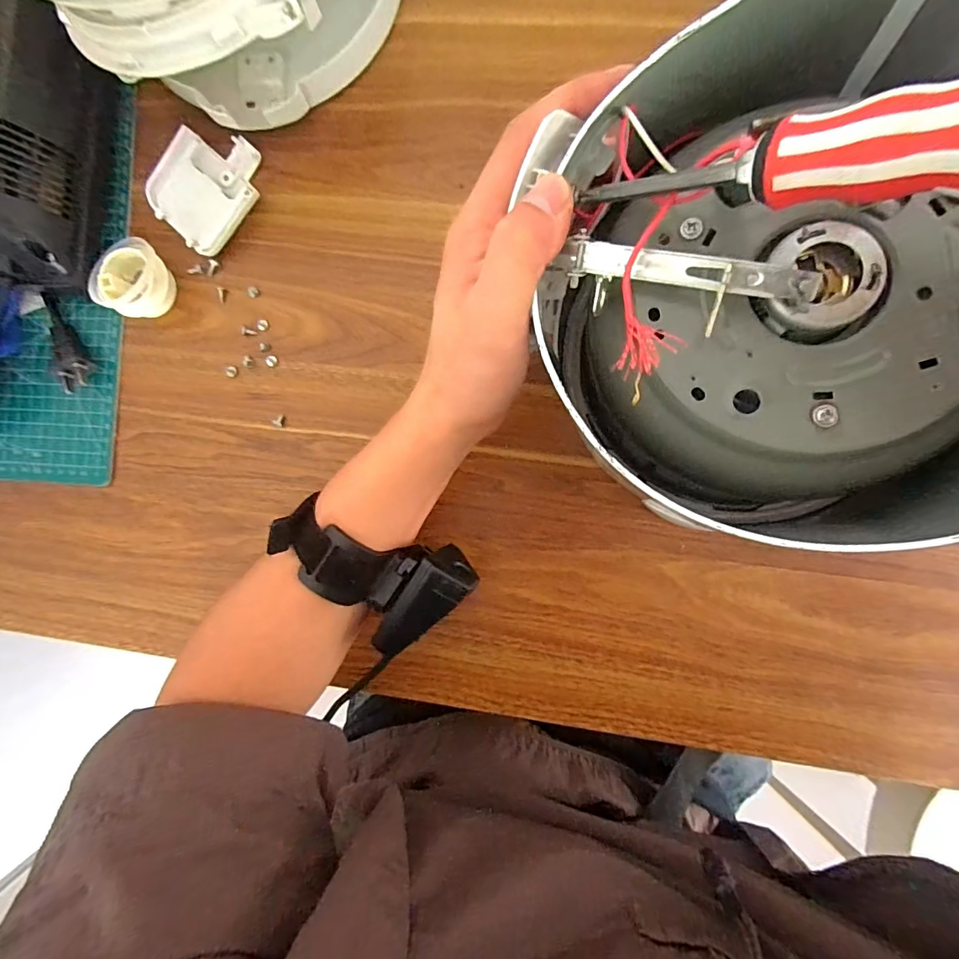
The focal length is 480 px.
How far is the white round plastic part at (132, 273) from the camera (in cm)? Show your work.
Edges: (87, 286), (177, 286)
Physical span ≈ 6.3 cm
Apparent span = 177 - 87 = 90 px
Distance from the camera = focal length * physical span / apparent span = 480 * 6.3 / 90 = 33.6 cm
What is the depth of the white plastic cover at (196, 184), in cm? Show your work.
Edges: (243, 137), (176, 232)
Physical span ≈ 8.3 cm
Apparent span = sqrt((243 - 176)^2 + (232 - 137)^2) = 116 px
Distance from the camera = focal length * physical span / apparent span = 480 * 8.3 / 116 = 34.3 cm
